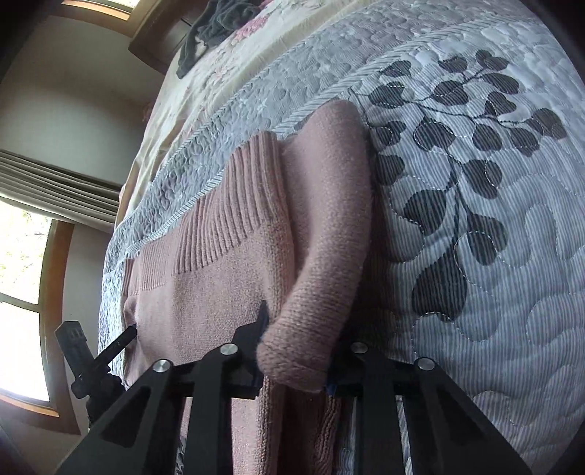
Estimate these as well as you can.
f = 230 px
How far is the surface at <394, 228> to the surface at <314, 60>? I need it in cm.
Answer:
Approx. 20.5 centimeters.
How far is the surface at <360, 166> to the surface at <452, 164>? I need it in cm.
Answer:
Approx. 4.6 centimeters.
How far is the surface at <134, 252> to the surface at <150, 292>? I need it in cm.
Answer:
Approx. 25.3 centimeters.
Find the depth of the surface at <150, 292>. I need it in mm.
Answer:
Approx. 253 millimeters.
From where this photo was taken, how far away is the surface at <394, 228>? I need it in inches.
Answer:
Approx. 3.8 inches.
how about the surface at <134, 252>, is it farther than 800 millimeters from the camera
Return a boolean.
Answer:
False
